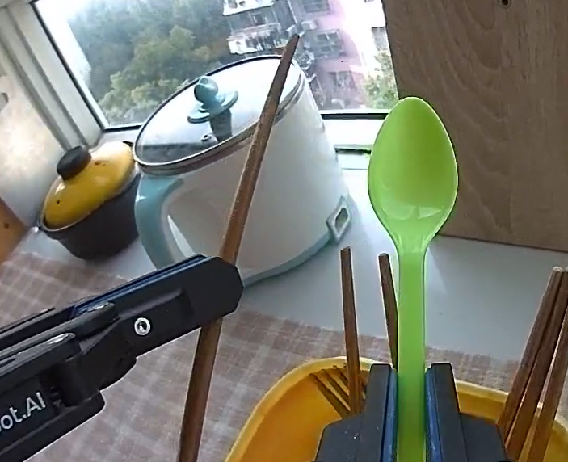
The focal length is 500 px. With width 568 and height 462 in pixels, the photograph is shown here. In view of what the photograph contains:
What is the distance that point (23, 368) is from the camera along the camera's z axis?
0.306ft

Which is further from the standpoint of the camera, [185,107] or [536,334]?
[185,107]

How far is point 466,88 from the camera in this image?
12.81 inches

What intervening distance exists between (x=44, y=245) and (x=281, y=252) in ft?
1.55

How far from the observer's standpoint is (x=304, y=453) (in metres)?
0.23

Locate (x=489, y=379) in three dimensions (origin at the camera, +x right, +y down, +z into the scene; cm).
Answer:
(13.8, 10.3, 31.0)

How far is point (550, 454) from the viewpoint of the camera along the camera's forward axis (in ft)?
0.51

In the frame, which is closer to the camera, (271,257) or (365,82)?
(271,257)

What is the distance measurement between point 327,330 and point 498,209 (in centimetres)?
17.0

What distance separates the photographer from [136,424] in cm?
41.2

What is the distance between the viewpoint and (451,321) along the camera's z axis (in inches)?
14.16

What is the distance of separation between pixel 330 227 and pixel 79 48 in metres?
0.57

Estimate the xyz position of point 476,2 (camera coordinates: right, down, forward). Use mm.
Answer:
(117, -151, 282)

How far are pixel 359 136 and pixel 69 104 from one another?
55.1cm

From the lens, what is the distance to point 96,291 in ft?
1.88

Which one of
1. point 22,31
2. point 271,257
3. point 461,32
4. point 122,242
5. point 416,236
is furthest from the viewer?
point 22,31

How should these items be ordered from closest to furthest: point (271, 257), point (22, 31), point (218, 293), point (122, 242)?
1. point (218, 293)
2. point (271, 257)
3. point (122, 242)
4. point (22, 31)

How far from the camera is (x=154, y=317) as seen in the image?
0.14 metres

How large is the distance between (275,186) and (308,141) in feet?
0.16

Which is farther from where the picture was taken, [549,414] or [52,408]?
[549,414]

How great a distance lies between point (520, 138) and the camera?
323mm

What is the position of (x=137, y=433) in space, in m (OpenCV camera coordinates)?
(-0.138, 0.173, 0.404)

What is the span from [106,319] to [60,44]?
793 mm
